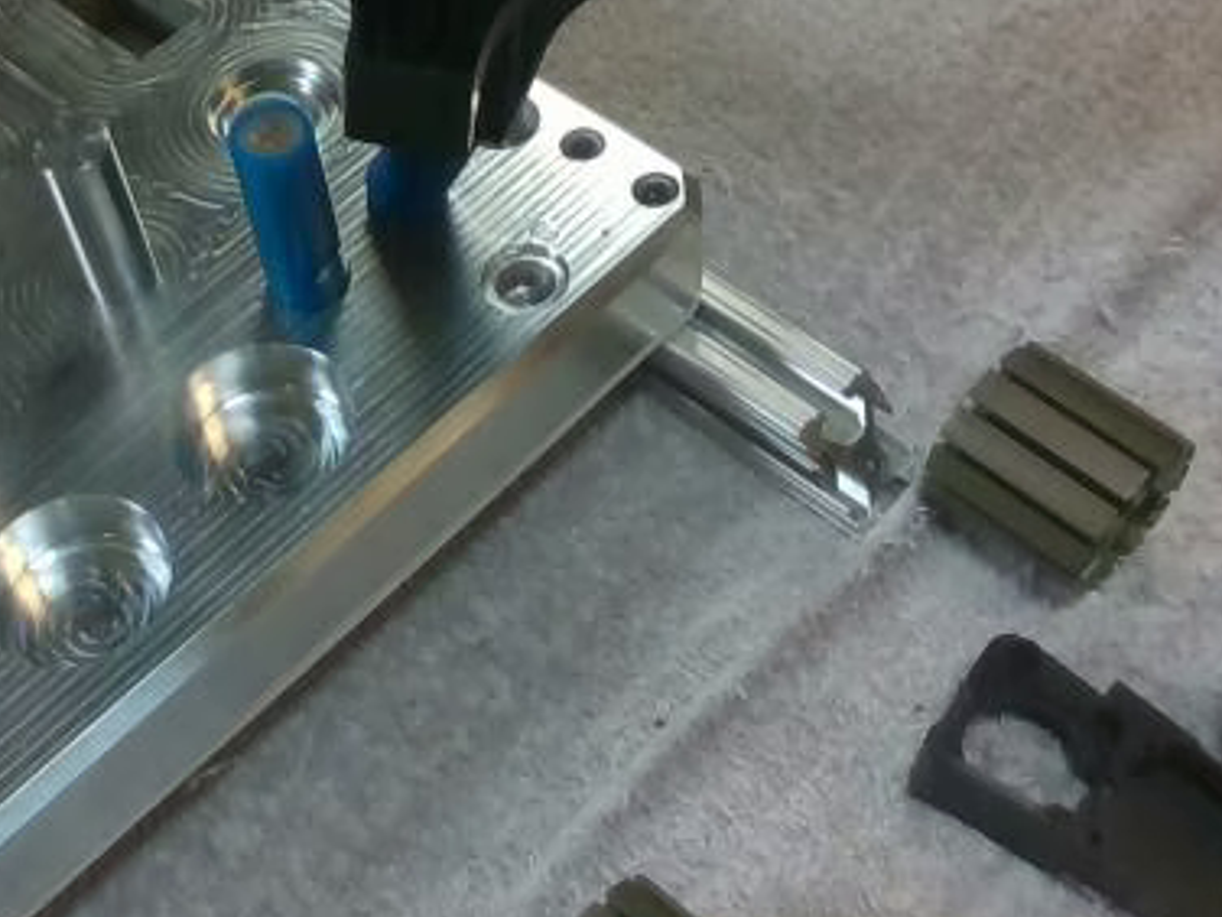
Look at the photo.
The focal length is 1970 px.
**Question:** wondering how long the blue cylinder at 274,147 is
Give it in cm.
**Answer:** 5 cm

**Question:** Is the blue cylinder at 274,147's width bigger than 3 cm? (yes/no)
**Answer:** no

**Question:** How far does the camera sit from the machined aluminium fixture plate at 8,505, in cm?
**Answer:** 40 cm

**Question:** How far into the scene is the blue cylinder at 274,147, counting from the camera, in cm?
**Answer:** 39 cm

